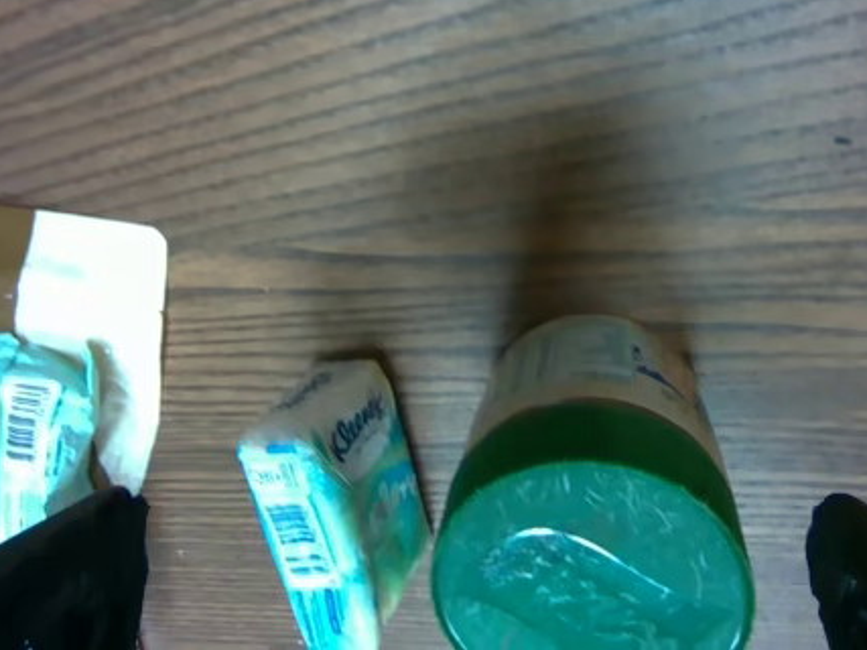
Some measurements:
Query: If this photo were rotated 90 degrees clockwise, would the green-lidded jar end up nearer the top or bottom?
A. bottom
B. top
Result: A
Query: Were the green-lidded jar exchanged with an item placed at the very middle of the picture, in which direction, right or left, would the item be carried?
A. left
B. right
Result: B
